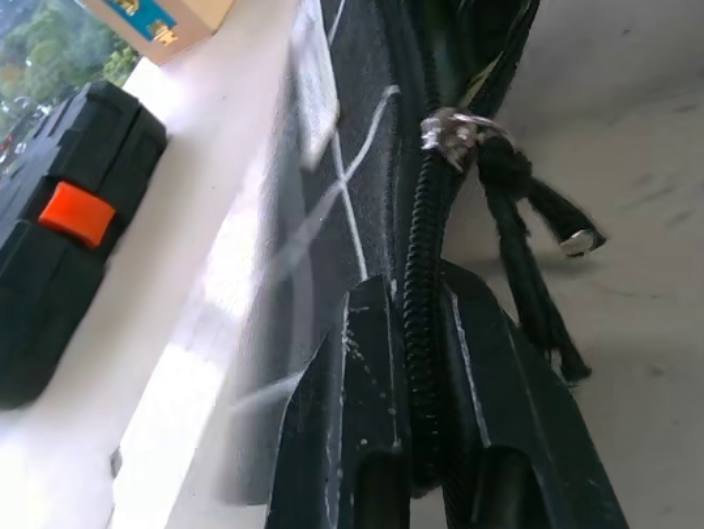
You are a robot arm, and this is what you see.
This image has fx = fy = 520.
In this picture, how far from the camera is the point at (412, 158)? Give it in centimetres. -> 8.9
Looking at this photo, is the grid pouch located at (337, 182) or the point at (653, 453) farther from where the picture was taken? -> grid pouch located at (337, 182)
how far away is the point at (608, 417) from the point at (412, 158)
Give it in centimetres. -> 7.2
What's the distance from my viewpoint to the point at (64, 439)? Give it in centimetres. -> 26.1
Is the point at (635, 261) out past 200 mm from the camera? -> No.
